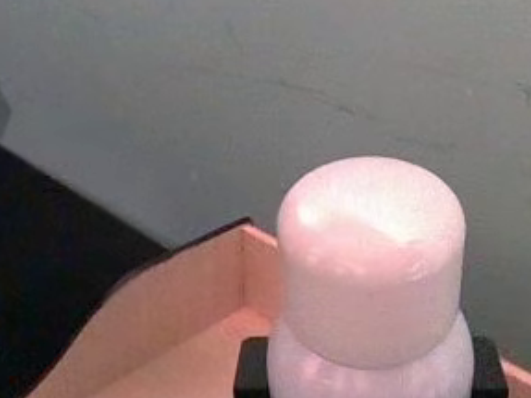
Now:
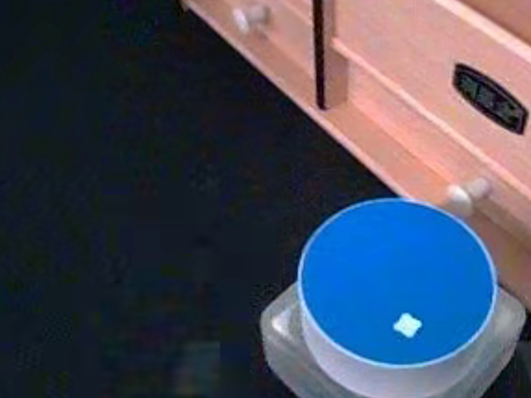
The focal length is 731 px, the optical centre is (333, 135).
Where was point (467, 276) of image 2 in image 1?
out of view
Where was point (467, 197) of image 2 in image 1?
out of view
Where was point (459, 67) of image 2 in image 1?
out of view
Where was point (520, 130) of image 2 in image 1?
out of view
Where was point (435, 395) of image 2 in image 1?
out of view
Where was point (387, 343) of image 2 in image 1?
out of view
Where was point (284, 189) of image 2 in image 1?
out of view
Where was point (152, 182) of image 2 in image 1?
out of view
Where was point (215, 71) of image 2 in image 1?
out of view
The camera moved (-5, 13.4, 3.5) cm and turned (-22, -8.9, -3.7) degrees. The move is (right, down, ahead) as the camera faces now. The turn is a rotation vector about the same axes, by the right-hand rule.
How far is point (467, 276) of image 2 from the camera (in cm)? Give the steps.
Match in image 1: out of view, so can't triangulate
Estimated depth ≈ 19.6 cm
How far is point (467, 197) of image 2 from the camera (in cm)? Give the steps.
Match in image 1: out of view, so can't triangulate
Estimated depth ≈ 25.4 cm
